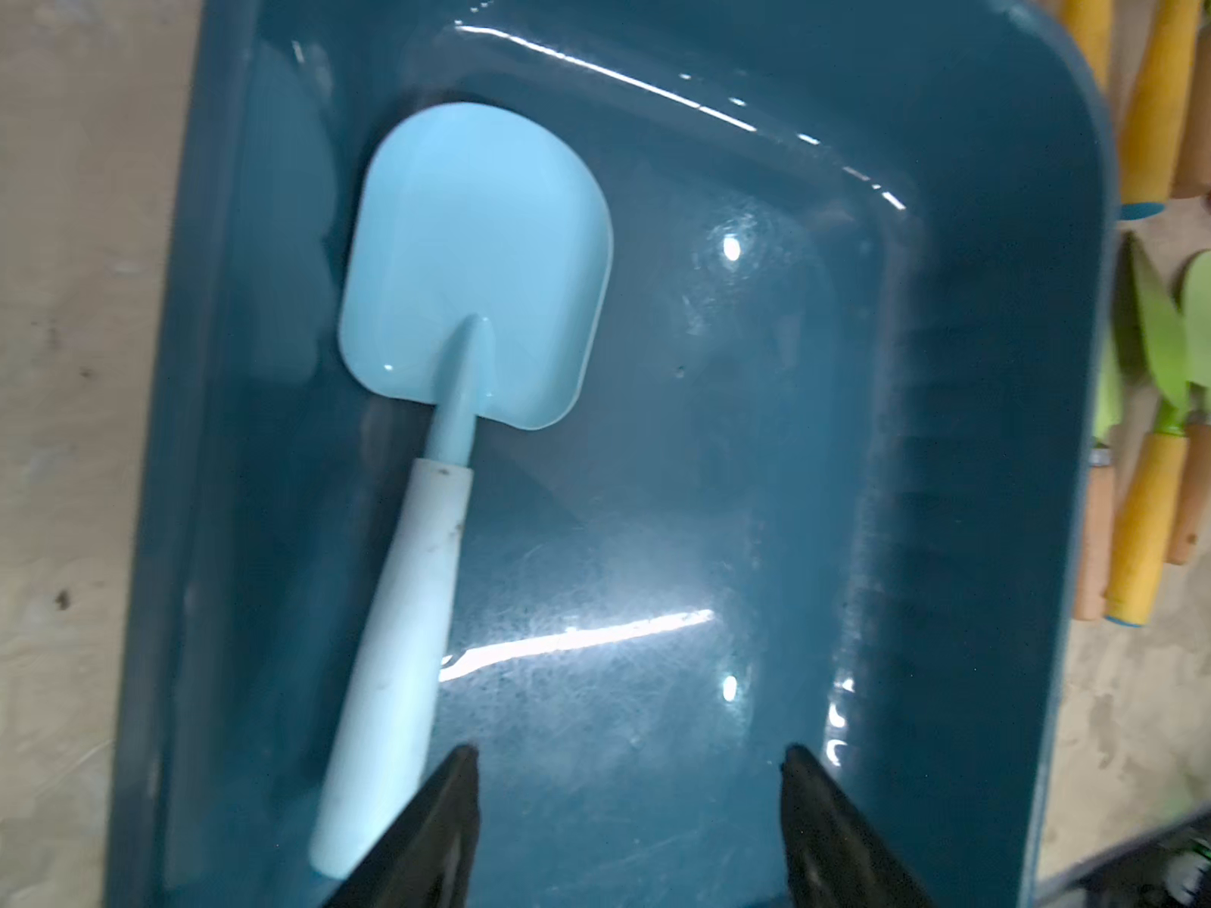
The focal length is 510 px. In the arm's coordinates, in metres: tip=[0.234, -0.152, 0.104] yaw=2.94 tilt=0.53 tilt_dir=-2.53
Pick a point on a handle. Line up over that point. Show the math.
Handle: at (381, 748)
Where the gripper would land: (545, 572)
Error right in the picture ≈ -0.049 m
Error up in the picture ≈ -0.026 m
Picture right, in the arm's axes = (cos(yaw), sin(yaw)) = (cos(2.94), sin(2.94)) = (-0.980, 0.200)
Picture up, in the arm's axes = (-sin(yaw), cos(yaw)) = (-0.200, -0.980)
Move = error right × picture right + error up × picture up = -0.049 × (-0.980, 0.200) + (-0.026) × (-0.200, -0.980) = (0.053, 0.016) m
Target = tip + move = (0.234, -0.152) + (0.053, 0.016) = (0.287, -0.136) m
Length of the move = √(0.053² + 0.016²) = 0.055 m
Lined up before the move (within 0.02 m)? 0.055 ≥ 0.02, so no
